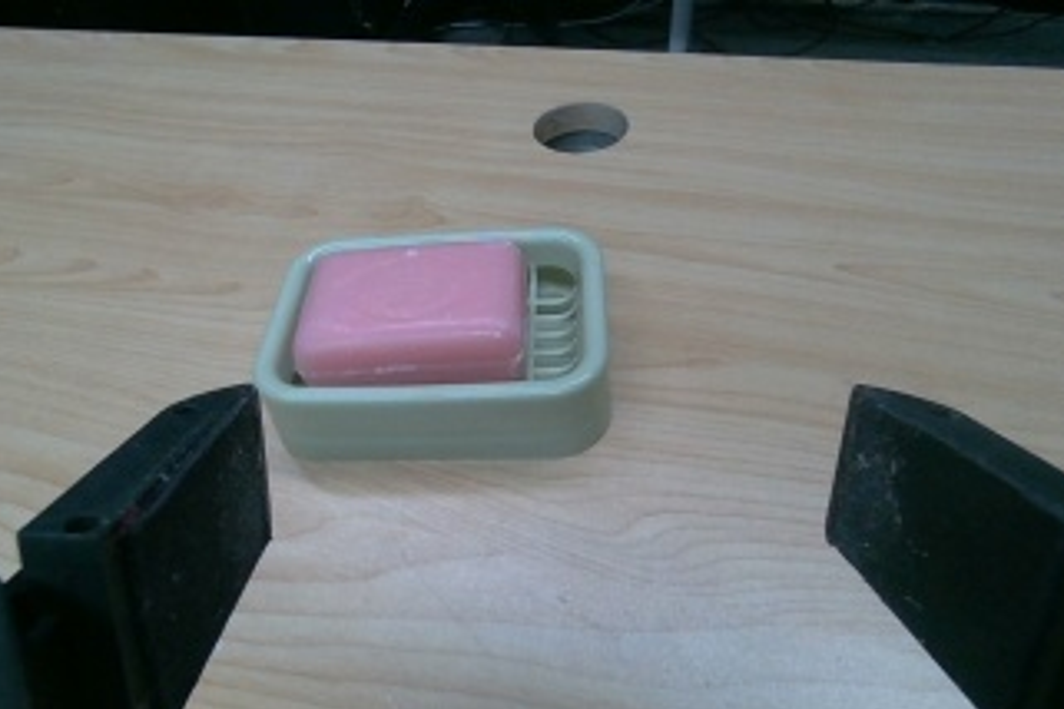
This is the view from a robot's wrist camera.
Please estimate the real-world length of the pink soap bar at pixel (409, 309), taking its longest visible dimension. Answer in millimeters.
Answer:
77
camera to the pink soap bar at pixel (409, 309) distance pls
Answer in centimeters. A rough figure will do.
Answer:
24
